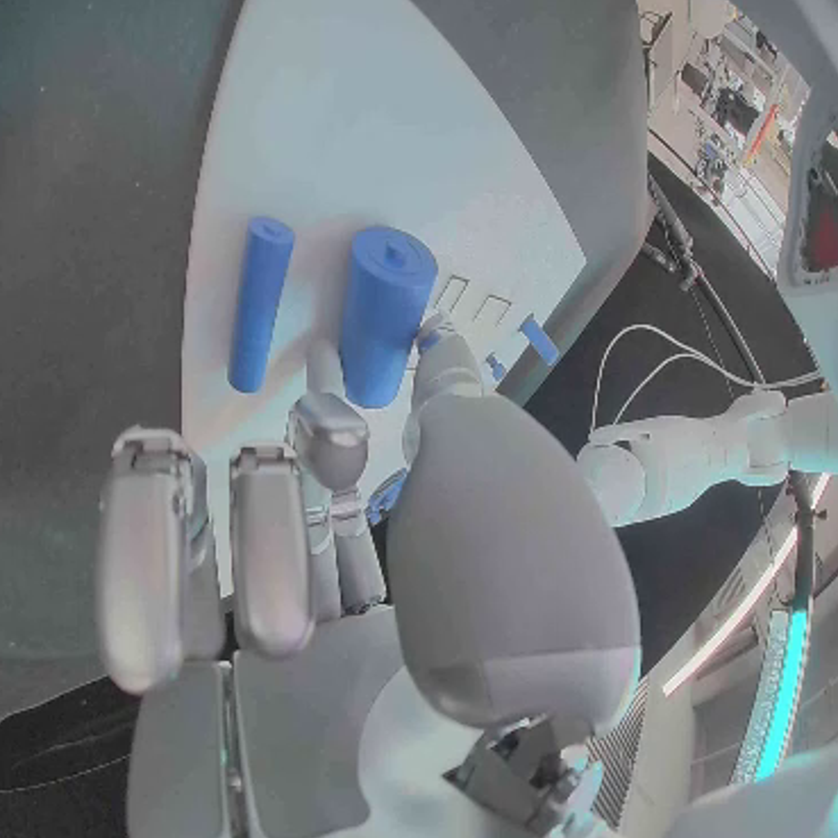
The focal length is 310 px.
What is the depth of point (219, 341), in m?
0.104
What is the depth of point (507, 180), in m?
0.139
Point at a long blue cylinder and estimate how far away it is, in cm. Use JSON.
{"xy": [266, 255], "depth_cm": 7.6}
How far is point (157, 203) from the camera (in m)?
0.061
